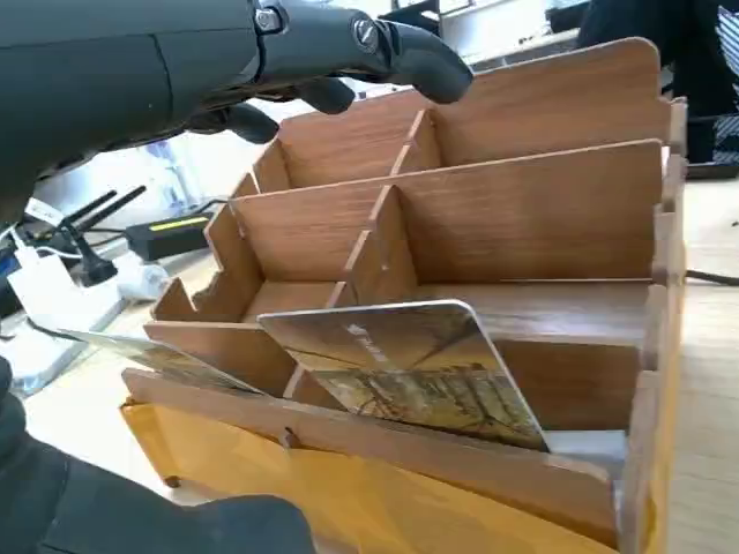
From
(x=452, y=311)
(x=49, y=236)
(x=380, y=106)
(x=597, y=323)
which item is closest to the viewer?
(x=452, y=311)

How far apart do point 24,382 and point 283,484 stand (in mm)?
299

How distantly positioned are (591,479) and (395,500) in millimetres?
62

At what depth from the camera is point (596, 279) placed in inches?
7.65

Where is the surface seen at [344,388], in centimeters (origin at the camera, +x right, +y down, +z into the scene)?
(-0.7, 3.0, 13.4)

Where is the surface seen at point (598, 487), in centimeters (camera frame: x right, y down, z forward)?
(5.0, 4.6, 11.0)

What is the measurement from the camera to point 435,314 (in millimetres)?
95

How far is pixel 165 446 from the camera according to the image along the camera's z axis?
223mm

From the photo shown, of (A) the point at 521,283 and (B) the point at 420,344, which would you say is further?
(A) the point at 521,283

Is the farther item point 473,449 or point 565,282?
point 565,282

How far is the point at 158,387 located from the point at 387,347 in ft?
0.429

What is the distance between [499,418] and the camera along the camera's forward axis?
0.389 feet

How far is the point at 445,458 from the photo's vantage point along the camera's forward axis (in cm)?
13.1

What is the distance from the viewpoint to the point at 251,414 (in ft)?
0.562

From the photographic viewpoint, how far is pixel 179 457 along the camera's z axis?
0.726ft

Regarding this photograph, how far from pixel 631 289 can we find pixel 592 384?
66mm

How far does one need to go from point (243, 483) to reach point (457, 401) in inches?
4.74

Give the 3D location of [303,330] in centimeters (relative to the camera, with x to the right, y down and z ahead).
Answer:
(-1.6, 1.3, 11.6)

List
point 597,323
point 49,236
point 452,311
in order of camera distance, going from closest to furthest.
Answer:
point 452,311
point 597,323
point 49,236

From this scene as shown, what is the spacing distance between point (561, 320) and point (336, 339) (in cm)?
10.5

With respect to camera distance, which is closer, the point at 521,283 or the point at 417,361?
the point at 417,361

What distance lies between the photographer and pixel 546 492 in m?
0.118

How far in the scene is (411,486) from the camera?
0.143 meters
